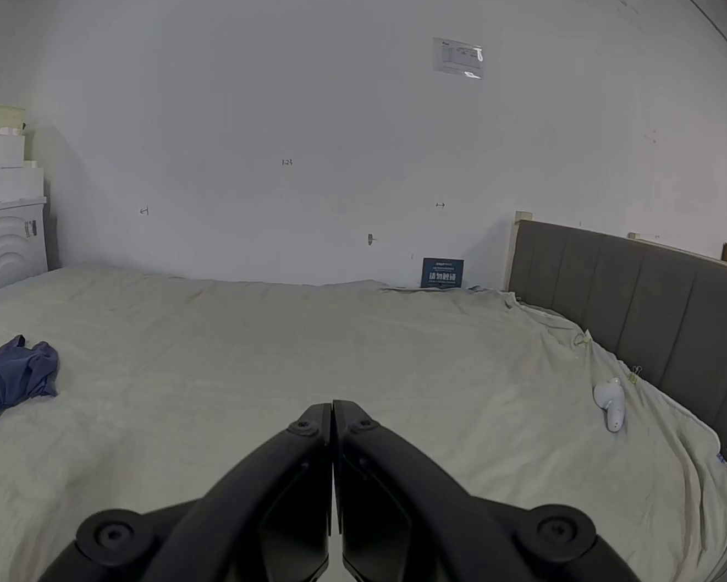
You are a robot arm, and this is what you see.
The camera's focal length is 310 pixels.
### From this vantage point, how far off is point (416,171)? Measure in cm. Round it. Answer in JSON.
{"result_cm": 115}

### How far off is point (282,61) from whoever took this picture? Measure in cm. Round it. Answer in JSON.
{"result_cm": 98}

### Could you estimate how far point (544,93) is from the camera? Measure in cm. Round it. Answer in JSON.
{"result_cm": 107}

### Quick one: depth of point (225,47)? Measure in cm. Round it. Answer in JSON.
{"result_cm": 93}

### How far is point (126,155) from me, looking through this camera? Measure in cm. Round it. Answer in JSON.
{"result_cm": 102}

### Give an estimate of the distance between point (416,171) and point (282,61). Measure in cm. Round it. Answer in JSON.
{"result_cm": 69}

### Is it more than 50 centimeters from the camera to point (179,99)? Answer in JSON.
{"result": true}

